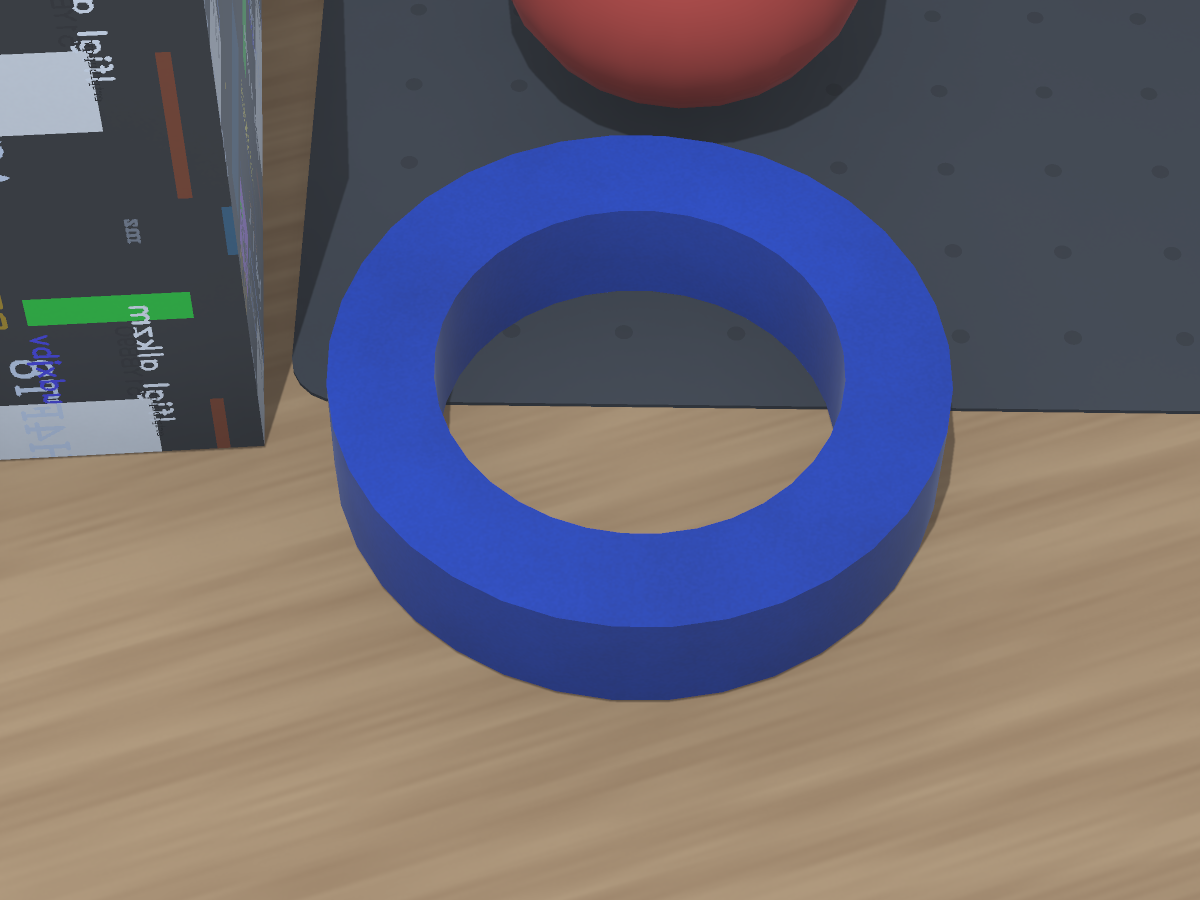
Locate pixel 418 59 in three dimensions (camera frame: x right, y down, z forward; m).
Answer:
(-0.039, -0.083, 0.610)

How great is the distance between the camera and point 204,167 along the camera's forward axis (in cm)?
48.5

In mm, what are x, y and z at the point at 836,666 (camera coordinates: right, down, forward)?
(43, 39, 521)

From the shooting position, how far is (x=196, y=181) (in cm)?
48.8

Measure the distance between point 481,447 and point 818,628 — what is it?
0.257 feet

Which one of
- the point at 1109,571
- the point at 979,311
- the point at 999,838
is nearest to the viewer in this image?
the point at 999,838

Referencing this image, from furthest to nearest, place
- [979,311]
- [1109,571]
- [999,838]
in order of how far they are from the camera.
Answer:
[979,311] > [1109,571] > [999,838]

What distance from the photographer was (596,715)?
51.5cm

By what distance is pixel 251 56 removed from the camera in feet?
1.881

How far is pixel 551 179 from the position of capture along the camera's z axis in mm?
558

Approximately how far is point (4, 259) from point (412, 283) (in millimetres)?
80

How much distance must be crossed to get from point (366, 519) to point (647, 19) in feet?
0.377

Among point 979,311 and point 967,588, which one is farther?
point 979,311

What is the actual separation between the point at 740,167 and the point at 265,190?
10.0cm

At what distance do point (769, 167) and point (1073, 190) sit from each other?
7.1 centimetres

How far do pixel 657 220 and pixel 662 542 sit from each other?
0.078 metres

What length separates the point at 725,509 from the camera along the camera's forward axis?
1.778ft

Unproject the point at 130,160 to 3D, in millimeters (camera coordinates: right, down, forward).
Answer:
(-79, -49, 482)

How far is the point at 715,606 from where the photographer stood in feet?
1.637

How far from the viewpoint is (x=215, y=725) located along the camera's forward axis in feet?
1.681

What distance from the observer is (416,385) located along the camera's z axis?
52.7 cm

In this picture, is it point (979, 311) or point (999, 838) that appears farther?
point (979, 311)
